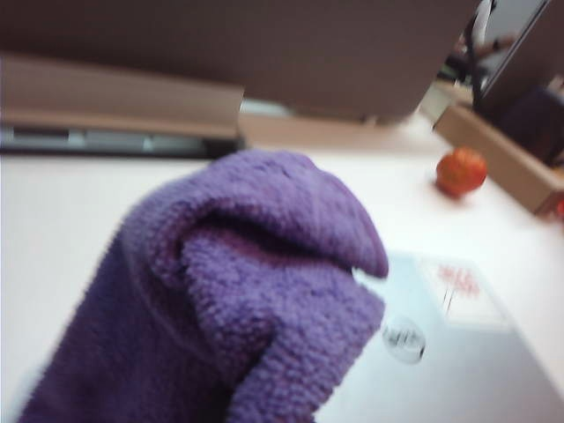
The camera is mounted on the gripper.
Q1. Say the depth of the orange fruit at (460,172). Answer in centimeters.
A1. 67.0

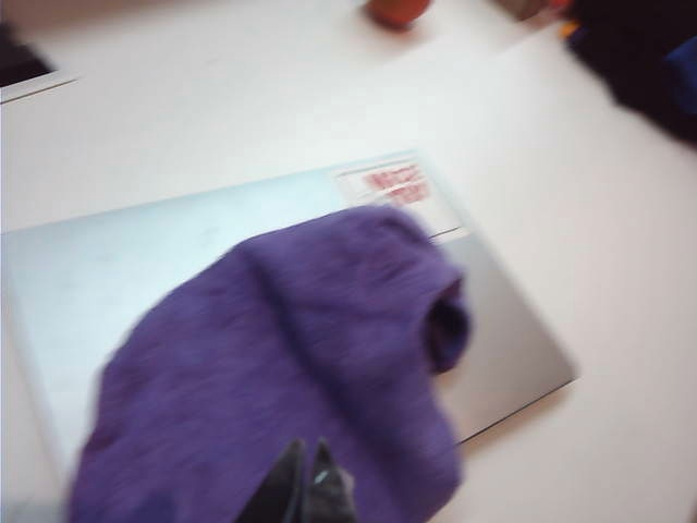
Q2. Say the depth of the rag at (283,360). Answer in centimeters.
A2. 29.5

